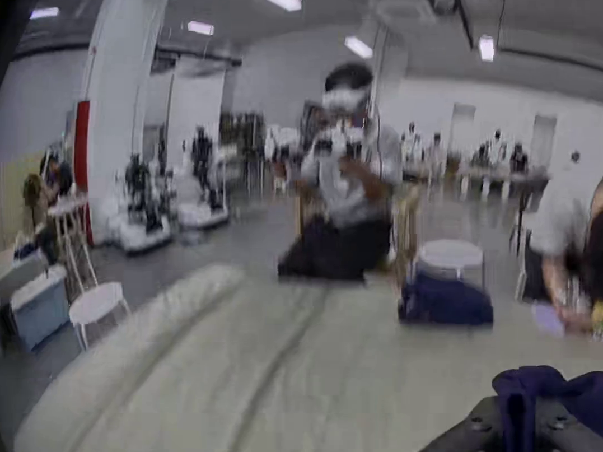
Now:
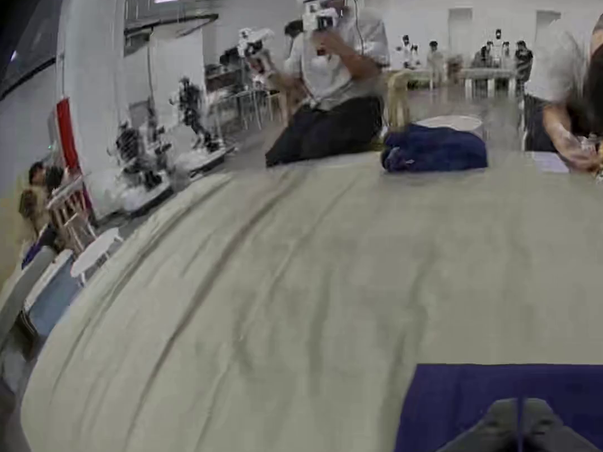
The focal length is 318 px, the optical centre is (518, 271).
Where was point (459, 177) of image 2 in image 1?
[469, 335]
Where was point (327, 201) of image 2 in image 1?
[350, 349]
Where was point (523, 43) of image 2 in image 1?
[519, 147]
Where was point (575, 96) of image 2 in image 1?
[574, 252]
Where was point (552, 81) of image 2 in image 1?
[553, 233]
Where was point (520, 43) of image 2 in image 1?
[516, 147]
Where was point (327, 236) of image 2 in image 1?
[357, 395]
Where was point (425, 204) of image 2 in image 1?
[442, 370]
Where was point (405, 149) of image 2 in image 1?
[419, 300]
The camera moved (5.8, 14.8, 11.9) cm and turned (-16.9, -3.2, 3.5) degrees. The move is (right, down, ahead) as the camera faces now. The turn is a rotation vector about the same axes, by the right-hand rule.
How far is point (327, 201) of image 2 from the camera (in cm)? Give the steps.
Same point in image 1: (350, 349)
Lens distortion: too large to triangulate
Depth ≈ 58.5 cm
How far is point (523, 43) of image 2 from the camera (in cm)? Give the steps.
Same point in image 1: (519, 147)
Lens distortion: too large to triangulate
Depth ≈ 724.6 cm
